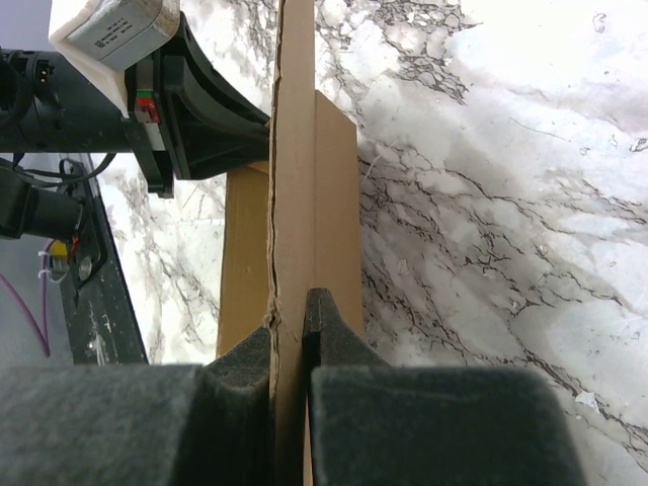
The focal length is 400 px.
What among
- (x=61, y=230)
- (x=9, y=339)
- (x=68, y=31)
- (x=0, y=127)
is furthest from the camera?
(x=9, y=339)

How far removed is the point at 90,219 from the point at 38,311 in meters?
0.177

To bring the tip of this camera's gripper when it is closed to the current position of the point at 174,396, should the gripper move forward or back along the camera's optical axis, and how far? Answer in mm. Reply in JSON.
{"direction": "back", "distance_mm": 117}

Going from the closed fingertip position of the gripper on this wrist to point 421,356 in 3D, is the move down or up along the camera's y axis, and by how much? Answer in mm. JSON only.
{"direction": "down", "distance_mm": 52}

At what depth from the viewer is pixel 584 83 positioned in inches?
8.86

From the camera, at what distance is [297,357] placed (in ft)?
0.272

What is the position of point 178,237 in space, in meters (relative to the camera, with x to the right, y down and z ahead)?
(-0.155, -0.008, 0.419)

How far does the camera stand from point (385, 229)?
28.1 cm

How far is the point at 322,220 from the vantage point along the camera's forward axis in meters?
0.215

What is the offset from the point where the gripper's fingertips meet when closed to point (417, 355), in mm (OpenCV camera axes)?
(65, 52, 102)

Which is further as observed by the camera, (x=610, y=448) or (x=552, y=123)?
(x=552, y=123)

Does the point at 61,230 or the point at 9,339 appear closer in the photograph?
the point at 61,230

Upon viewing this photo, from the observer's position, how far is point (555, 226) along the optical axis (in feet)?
0.723

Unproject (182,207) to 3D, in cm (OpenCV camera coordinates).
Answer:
(-15.3, -4.0, 42.4)

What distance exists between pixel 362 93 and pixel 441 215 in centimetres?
12.3

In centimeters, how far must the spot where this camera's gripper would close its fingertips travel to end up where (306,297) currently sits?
2.5

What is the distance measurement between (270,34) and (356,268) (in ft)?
0.909

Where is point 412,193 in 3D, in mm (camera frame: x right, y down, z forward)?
(60, -35, 274)

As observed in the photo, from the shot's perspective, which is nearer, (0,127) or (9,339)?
(0,127)

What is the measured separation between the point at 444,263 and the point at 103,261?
433mm

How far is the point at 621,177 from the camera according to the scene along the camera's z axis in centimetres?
20.7

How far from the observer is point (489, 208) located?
243mm

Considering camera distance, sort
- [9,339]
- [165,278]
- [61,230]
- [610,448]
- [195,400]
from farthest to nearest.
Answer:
[9,339] → [61,230] → [165,278] → [610,448] → [195,400]

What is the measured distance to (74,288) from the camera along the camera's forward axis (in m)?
0.525

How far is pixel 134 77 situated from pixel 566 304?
0.832 feet

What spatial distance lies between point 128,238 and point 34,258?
0.270 m

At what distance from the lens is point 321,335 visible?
96 millimetres
